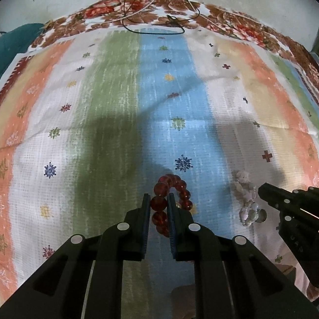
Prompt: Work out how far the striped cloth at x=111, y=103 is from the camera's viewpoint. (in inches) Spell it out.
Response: Nine inches

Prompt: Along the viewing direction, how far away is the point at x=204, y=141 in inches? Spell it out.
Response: Eight inches

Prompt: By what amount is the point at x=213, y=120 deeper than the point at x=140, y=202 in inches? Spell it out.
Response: Two inches

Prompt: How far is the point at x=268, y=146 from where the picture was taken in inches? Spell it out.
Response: Eight inches

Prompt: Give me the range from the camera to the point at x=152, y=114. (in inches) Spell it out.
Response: Eight inches

